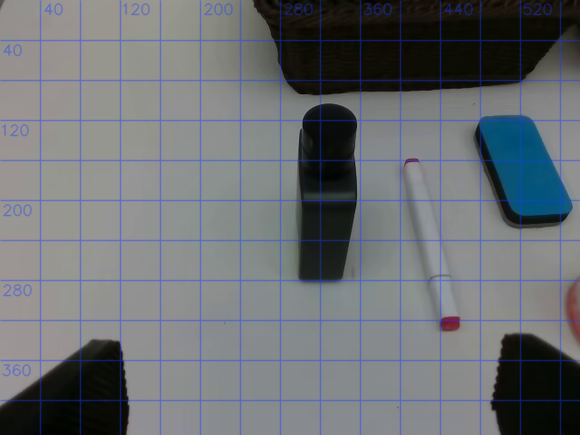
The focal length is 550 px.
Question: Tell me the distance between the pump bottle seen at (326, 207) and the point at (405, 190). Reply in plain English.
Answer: It's about 154 mm.

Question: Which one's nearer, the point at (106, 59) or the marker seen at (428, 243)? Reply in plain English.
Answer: The nearer one is the marker seen at (428, 243).

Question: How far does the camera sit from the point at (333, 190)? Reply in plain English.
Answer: About 332 mm from the camera.

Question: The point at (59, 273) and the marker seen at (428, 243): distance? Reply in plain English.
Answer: Around 278 mm, point to point.

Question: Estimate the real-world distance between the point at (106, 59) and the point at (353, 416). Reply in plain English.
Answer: Roughly 415 mm.

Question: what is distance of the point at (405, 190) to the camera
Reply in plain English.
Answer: The camera is 467 mm from the point at (405, 190).

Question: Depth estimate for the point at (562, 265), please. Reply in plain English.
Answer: It's 429 mm away.

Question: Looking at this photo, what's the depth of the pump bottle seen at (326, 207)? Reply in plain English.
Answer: 333 mm, roughly.

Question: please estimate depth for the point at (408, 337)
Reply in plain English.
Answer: 390 mm or so.

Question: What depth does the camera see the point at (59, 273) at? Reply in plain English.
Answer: Roughly 411 mm.

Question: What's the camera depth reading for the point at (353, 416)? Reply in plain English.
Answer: Around 358 mm.

